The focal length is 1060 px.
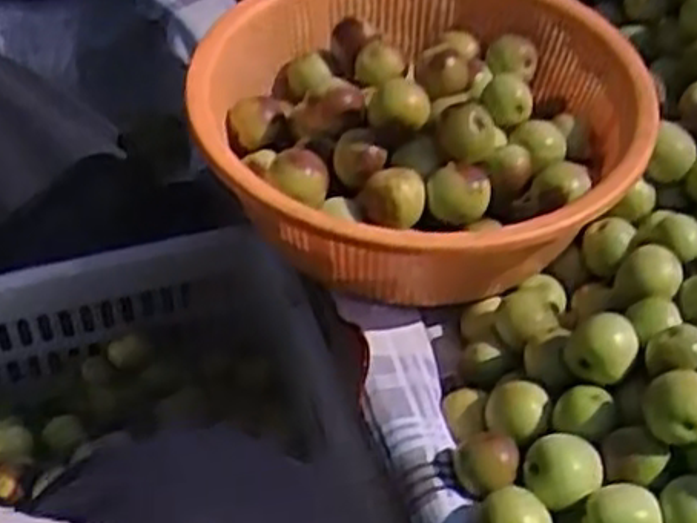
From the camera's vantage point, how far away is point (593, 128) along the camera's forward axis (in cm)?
66.5

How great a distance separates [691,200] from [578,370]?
0.611 feet

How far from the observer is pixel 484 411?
545 millimetres

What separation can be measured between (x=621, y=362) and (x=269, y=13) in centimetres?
32.5

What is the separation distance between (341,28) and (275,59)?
49mm

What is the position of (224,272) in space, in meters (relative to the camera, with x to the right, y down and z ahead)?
(-0.101, 0.009, 0.862)

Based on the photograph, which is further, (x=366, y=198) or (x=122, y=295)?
(x=122, y=295)

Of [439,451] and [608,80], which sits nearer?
[439,451]

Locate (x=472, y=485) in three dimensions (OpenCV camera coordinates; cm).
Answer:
(5.8, 10.6, 49.8)

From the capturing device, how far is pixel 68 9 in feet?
4.260

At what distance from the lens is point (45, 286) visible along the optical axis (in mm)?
823

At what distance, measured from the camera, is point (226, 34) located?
659mm

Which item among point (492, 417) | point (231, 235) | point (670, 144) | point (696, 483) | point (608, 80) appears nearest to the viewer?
point (696, 483)

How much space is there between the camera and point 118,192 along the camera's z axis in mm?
888

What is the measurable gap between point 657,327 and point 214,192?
1.576 feet

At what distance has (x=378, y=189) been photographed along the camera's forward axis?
56.8 cm

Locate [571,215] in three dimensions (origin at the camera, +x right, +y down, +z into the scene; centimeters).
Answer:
(11.6, -2.4, 54.7)

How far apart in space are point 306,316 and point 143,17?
402 millimetres

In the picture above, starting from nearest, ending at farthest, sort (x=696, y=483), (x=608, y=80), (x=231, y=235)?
(x=696, y=483) → (x=608, y=80) → (x=231, y=235)

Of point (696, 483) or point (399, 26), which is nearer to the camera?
point (696, 483)

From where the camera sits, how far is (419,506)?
0.503 meters

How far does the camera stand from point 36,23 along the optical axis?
51.02 inches

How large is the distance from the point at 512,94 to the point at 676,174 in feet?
0.364
